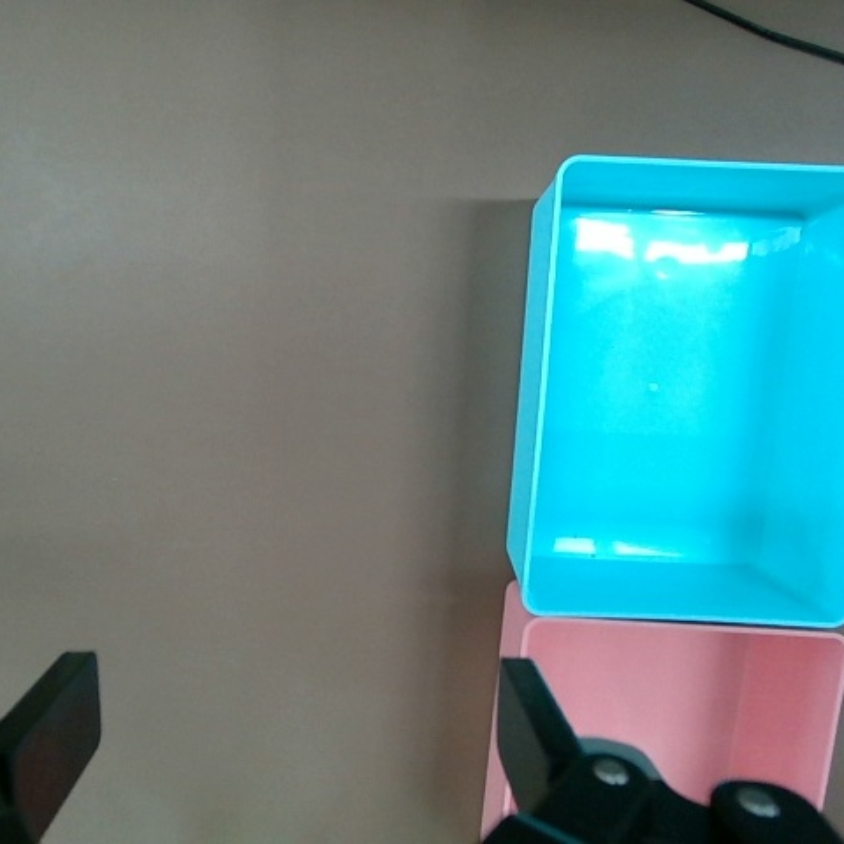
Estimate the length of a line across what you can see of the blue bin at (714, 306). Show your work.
Physical span ≈ 31.5 cm
Opposite edges: (689, 619), (725, 161)
Span in the image = √((725 - 689)² + (619 - 161)²) = 459 px
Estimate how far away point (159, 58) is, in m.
0.537
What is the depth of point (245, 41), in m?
0.534
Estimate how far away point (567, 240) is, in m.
0.554
